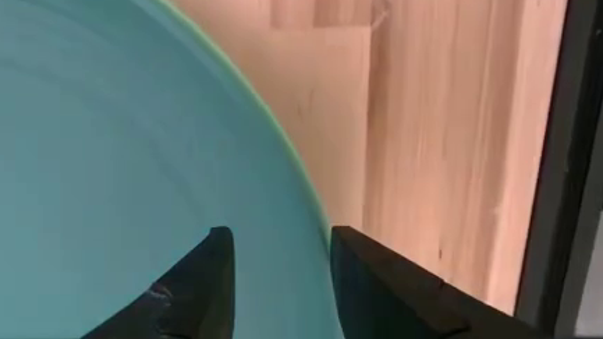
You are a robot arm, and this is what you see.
In which lateral direction, left or right, does the teal plate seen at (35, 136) sit relative to the gripper? Reply in plain English. Answer: Left for the teal plate.
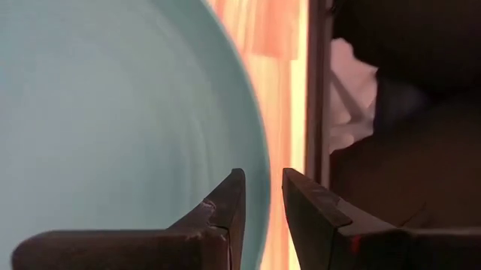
In which lateral direction, left or right, does the teal plate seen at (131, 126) sit relative to the gripper? Reply in plain English. Answer: Left for the teal plate.
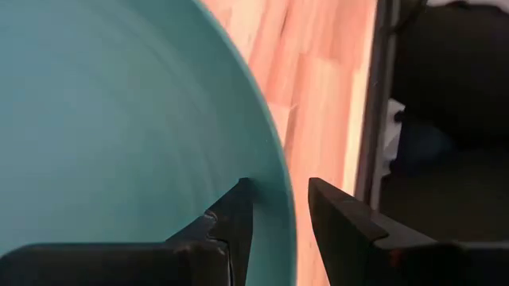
In which lateral direction, left or right, does the teal plate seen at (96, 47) sit relative to the gripper? Reply in plain English. Answer: Left for the teal plate.
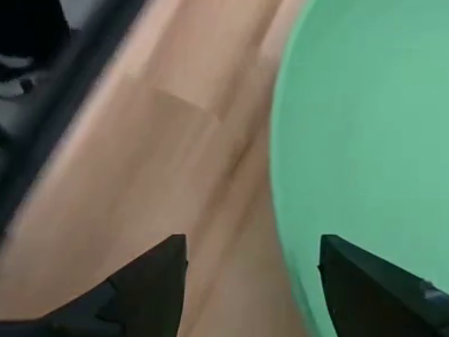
In which lateral direction, left or right, does the light green plate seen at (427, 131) sit relative to the gripper? Reply in plain English. Answer: Right for the light green plate.
